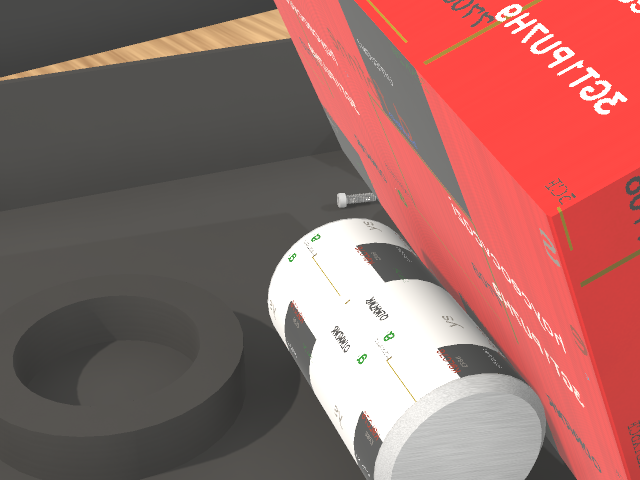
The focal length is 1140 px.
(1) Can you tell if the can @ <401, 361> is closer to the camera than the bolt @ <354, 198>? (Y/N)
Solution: Y.
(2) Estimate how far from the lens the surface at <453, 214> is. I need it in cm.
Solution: Around 36.4 centimeters.
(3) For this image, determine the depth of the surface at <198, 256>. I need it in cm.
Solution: Around 57.4 centimeters.
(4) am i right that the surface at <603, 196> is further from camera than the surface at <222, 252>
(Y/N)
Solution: N.
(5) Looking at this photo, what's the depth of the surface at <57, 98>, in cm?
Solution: Around 59.6 centimeters.
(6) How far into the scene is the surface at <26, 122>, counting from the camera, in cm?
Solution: Around 59.7 centimeters.
